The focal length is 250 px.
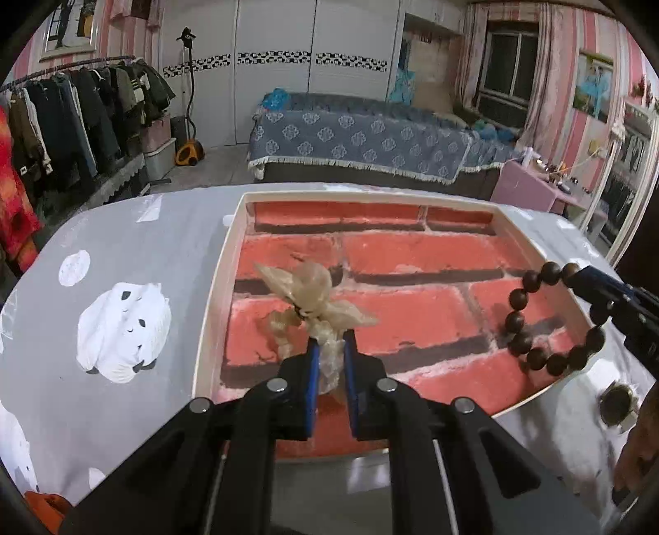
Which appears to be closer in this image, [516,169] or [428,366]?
[428,366]

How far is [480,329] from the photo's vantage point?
0.181m

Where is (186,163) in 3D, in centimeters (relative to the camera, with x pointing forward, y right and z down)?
(232.7, -160.6, -119.3)

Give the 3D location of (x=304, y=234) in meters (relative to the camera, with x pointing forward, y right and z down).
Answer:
(0.254, -0.025, -0.036)

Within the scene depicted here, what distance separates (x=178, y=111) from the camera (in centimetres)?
221.8

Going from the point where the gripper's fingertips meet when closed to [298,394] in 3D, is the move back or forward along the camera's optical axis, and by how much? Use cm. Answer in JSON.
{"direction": "back", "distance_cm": 5.8}

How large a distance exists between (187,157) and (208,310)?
2.941 meters

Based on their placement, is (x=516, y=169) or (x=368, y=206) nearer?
(x=368, y=206)

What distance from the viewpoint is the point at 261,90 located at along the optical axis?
2.417 m

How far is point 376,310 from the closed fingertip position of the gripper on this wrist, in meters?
0.070

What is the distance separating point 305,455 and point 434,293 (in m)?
0.163

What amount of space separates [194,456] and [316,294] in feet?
0.274

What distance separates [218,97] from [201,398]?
11.145 ft

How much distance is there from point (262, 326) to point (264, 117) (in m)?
1.207

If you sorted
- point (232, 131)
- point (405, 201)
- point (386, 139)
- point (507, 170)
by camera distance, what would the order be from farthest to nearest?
point (232, 131), point (507, 170), point (386, 139), point (405, 201)

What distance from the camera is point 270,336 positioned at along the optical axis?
0.544 ft

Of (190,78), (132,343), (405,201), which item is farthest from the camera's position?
(190,78)

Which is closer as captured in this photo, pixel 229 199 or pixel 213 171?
pixel 229 199

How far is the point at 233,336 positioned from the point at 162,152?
274.8 centimetres

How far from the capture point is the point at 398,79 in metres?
2.522

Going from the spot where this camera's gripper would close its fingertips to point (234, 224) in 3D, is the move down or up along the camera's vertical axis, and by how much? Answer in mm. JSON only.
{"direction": "up", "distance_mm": 76}

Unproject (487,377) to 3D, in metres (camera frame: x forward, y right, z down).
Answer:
(0.148, 0.115, 0.079)

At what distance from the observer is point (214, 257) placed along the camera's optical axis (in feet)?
0.713

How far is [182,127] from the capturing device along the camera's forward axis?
216.8 centimetres

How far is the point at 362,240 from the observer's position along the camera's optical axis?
0.254 metres

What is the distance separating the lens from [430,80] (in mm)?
2546

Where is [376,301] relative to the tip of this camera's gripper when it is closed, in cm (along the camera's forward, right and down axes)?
(6.6, 3.7, -1.0)
